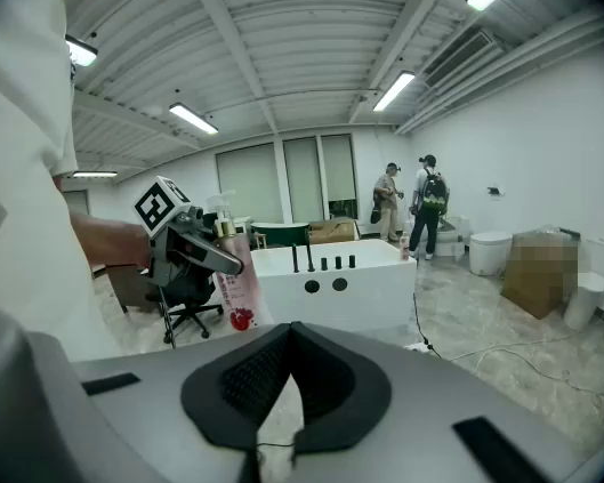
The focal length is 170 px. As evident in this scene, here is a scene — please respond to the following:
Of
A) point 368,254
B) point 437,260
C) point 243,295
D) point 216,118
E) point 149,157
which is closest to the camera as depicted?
point 243,295

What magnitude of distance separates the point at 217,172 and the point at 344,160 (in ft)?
10.348

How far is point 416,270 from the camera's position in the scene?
45.45 inches

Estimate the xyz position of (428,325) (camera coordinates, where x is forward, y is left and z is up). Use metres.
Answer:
(1.177, -1.048, -0.689)

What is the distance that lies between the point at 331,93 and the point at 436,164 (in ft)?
8.141

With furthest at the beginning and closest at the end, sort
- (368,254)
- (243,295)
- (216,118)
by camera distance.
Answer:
(216,118) > (368,254) > (243,295)

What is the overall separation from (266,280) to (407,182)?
4163 mm

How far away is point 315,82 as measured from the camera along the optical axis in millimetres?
2124

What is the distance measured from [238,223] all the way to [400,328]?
11.618 feet

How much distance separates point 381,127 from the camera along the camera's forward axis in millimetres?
3559

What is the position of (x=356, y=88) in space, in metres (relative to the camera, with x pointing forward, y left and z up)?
(2.153, -0.898, 2.403)

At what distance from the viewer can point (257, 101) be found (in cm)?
211.8

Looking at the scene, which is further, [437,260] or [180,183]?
[180,183]

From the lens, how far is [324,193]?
13.279ft

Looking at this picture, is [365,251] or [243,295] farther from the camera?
[365,251]

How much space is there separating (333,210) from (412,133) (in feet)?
9.201

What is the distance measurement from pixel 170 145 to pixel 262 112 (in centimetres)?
246.5

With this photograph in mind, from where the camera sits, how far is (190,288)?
124.5 cm

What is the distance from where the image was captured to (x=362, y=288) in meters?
1.212

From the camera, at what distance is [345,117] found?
337.9cm

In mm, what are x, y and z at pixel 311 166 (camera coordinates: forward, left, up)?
(3968, -233, 1811)

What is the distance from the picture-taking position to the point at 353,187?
401.7cm

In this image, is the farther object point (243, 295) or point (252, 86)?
point (252, 86)
